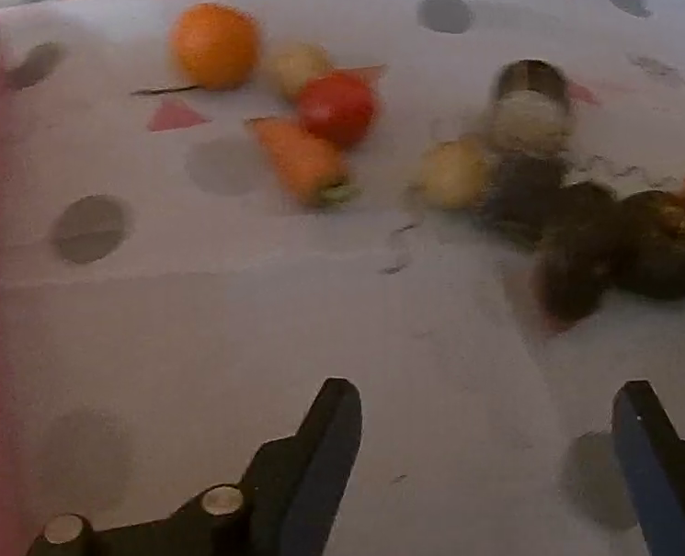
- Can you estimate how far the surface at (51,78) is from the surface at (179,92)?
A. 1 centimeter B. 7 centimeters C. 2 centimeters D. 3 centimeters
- B. 7 centimeters
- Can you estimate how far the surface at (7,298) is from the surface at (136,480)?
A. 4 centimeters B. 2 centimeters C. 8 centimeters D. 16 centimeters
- C. 8 centimeters
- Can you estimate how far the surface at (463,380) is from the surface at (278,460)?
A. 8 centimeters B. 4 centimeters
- A. 8 centimeters
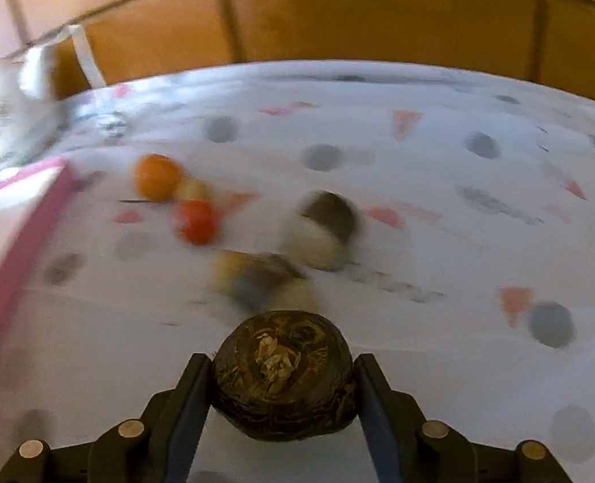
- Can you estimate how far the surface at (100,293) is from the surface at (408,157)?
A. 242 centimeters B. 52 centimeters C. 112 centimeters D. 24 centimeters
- D. 24 centimeters
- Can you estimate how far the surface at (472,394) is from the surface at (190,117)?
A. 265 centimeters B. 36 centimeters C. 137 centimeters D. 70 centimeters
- B. 36 centimeters
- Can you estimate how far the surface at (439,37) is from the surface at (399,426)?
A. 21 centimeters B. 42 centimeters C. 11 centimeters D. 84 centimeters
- B. 42 centimeters
